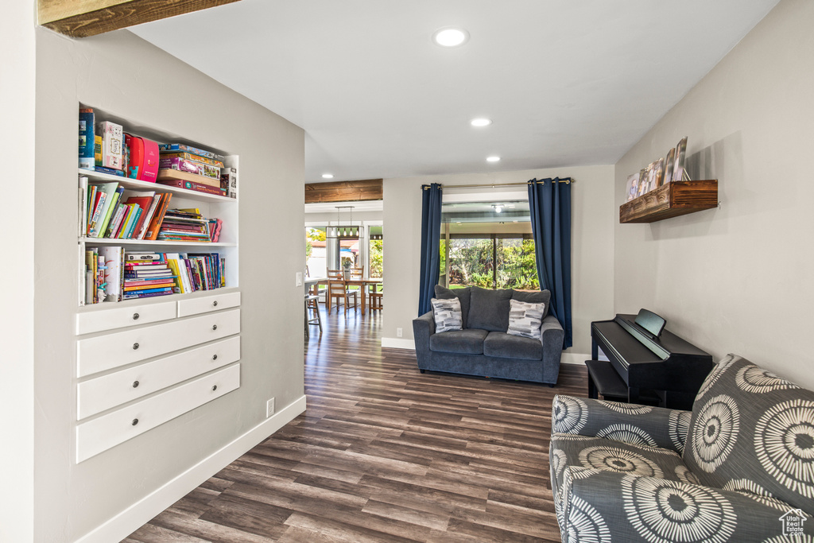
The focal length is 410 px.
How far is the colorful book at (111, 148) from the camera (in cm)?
192.6
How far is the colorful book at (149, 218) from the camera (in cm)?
212.7
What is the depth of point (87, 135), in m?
1.81
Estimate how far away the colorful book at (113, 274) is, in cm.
196.0
